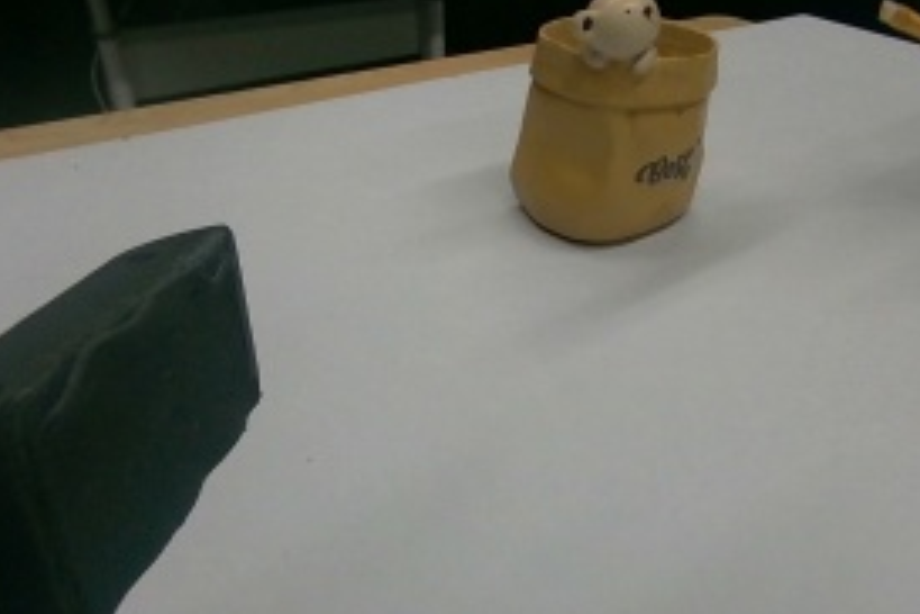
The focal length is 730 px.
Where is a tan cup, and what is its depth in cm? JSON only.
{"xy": [604, 170], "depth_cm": 29.1}
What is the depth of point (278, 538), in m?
0.182
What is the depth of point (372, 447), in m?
0.209
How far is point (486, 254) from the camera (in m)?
0.303
